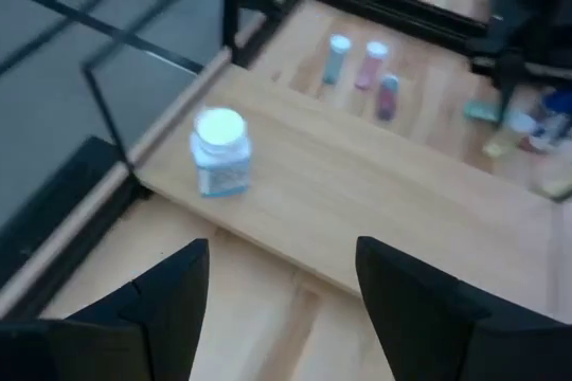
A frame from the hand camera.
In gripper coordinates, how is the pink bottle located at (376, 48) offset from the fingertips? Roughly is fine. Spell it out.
one hundred fifty-two millimetres right, eighty-two millimetres up and three hundred eighty-seven millimetres forward
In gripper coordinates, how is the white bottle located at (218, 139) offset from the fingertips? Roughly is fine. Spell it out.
thirty-six millimetres left, four millimetres up and one hundred sixty-nine millimetres forward
